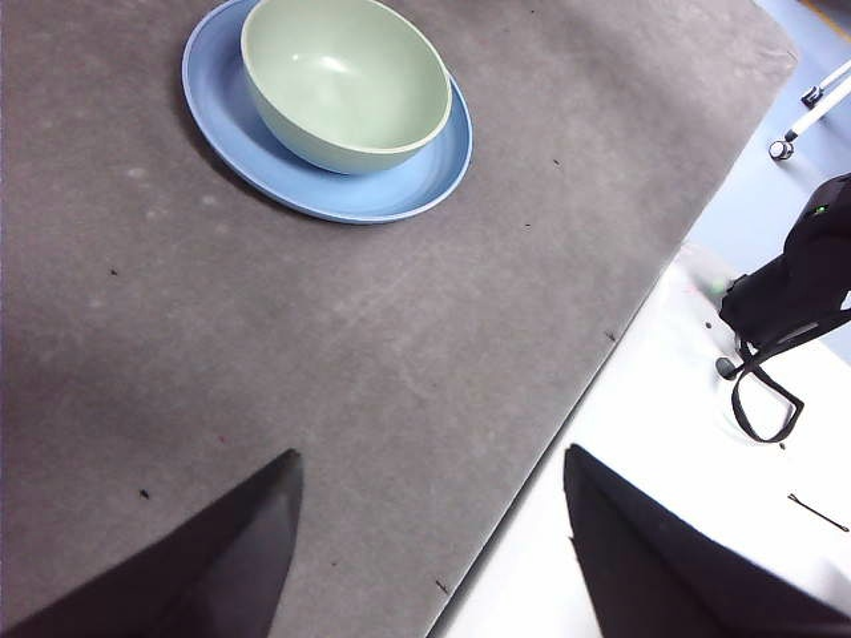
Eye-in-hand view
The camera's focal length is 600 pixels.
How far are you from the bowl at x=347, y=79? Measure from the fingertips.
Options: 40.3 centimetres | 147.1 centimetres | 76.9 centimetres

40.3 centimetres

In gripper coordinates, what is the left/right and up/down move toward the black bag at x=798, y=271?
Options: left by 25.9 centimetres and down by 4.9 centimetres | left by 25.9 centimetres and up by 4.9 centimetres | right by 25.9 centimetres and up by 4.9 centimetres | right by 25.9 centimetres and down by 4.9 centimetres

right by 25.9 centimetres and down by 4.9 centimetres

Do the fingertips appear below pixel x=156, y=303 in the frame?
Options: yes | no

yes

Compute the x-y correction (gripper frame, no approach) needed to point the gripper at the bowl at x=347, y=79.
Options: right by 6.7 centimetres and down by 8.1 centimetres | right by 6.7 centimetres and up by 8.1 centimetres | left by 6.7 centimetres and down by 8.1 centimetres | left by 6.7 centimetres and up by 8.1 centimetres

left by 6.7 centimetres and up by 8.1 centimetres

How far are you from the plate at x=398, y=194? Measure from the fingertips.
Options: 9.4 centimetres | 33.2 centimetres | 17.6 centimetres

33.2 centimetres

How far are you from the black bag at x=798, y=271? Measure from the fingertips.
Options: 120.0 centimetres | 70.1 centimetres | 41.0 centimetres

41.0 centimetres

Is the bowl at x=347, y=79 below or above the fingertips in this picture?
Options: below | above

above

